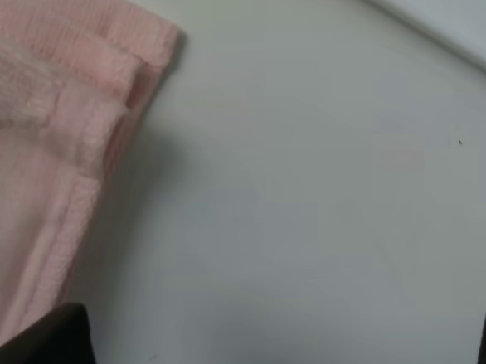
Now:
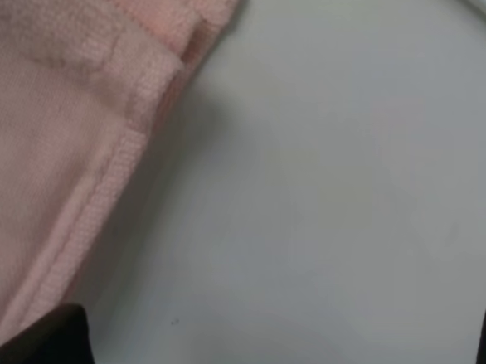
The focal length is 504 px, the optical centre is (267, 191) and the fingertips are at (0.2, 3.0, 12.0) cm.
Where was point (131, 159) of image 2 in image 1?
[87, 205]
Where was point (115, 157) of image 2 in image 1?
[72, 205]
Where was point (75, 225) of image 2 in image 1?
[40, 275]
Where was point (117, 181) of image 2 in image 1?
[76, 228]
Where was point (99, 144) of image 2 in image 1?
[55, 195]
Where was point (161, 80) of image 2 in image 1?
[105, 128]
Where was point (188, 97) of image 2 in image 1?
[140, 135]
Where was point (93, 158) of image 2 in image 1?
[51, 209]
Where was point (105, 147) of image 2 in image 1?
[61, 196]
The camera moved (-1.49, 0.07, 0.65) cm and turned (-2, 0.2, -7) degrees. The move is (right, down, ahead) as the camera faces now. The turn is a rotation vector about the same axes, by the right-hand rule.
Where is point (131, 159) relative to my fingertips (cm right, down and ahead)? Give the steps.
In image 1: (87, 205)
Lens distortion: small
With the camera's turn undone = (87, 205) rotated by (2, -0.2, 7) degrees = (86, 165)
Parallax in x = 86 - 131 = -45 px
Pixels from centre = 86 - 267 = -181 px
Depth = (focal length · move right - pixels from centre · move ahead) / parallax = (504 · (-1.49) - (-181) · 0.65) / (-45) = (-750.96 - (-117.65)) / (-45) = -633.31 / (-45) = 14.1 cm
Right of the camera = (x - centre x) · depth / focal length = (131 - 267) · 14.1 / 504 = -3.8 cm
Down from the camera = (y - centre y) · depth / focal length = (159 - 191) · 14.1 / 504 = -0.9 cm
Offset = (right, down, depth) - fingertips = (-3.8, -0.9, 14.1) - (0.2, 3.0, 12.0) = (-4.0, -3.9, 2.1) cm
Between the fingers? no
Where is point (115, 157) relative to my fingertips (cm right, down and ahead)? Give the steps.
In image 1: (72, 205)
Lens distortion: small
With the camera's turn undone = (72, 205) rotated by (2, -0.2, 7) degrees = (71, 163)
Parallax in x = 71 - 115 = -44 px
Pixels from centre = 71 - 267 = -196 px
Depth = (focal length · move right - pixels from centre · move ahead) / parallax = (504 · (-1.49) - (-196) · 0.65) / (-44) = (-750.96 - (-127.4)) / (-44) = -623.56 / (-44) = 14.2 cm
Right of the camera = (x - centre x) · depth / focal length = (115 - 267) · 14.2 / 504 = -4.3 cm
Down from the camera = (y - centre y) · depth / focal length = (157 - 191) · 14.2 / 504 = -1.0 cm
Offset = (right, down, depth) - fingertips = (-4.3, -1.0, 14.2) - (0.2, 3.0, 12.0) = (-4.5, -4.0, 2.2) cm
Between the fingers? no
